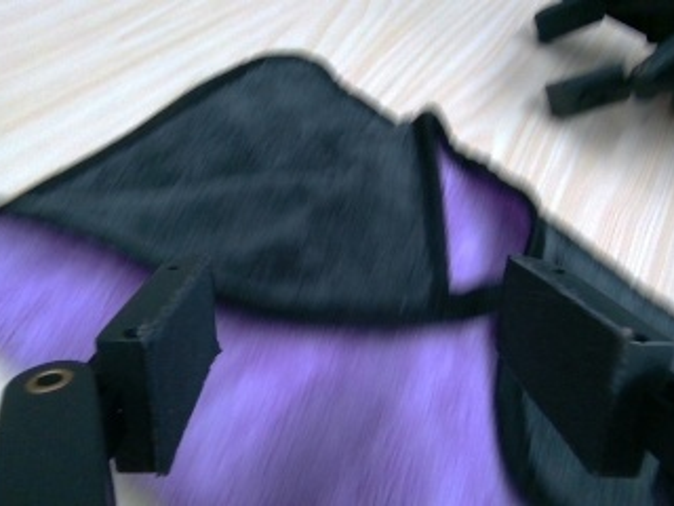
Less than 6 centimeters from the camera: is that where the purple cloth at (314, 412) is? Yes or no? no
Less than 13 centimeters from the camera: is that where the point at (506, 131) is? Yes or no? no
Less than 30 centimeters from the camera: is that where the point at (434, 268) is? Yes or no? yes
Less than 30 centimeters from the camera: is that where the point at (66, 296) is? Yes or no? yes
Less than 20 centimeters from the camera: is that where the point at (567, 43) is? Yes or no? no
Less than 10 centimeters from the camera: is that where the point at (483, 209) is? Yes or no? no
